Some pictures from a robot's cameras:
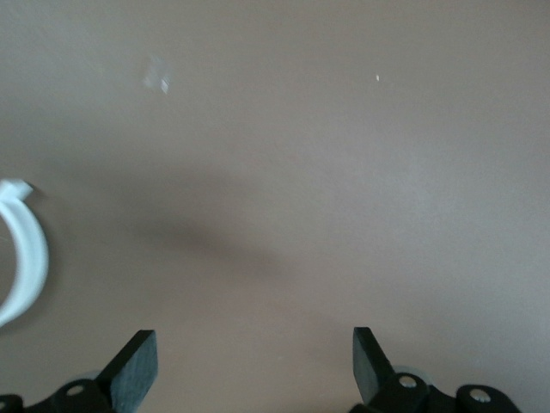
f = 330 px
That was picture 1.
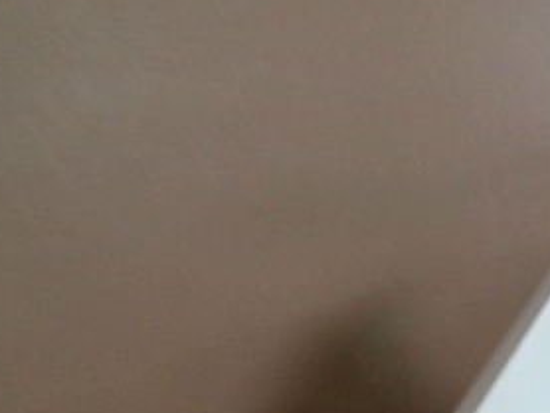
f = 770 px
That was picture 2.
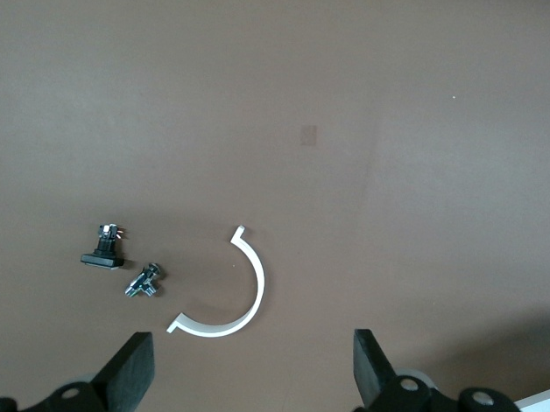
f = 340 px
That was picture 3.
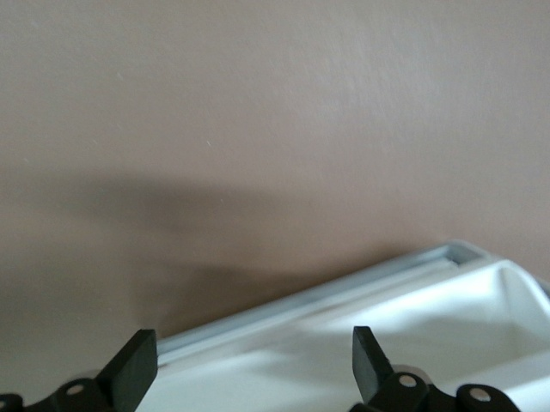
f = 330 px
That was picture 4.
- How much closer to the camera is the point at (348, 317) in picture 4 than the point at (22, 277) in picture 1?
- 9.8 centimetres
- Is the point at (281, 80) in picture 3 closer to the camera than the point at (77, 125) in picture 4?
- no
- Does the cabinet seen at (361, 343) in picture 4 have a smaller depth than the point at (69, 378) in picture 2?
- yes
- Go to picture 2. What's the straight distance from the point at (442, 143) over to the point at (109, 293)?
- around 24.1 centimetres
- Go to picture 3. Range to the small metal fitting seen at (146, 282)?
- around 50.5 centimetres
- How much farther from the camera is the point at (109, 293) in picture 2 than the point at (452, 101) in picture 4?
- 13.8 centimetres
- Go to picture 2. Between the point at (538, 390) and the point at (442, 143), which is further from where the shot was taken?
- the point at (442, 143)
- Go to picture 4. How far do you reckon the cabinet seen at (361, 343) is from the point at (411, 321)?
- around 10.0 centimetres
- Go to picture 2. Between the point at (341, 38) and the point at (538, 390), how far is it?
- around 24.0 centimetres
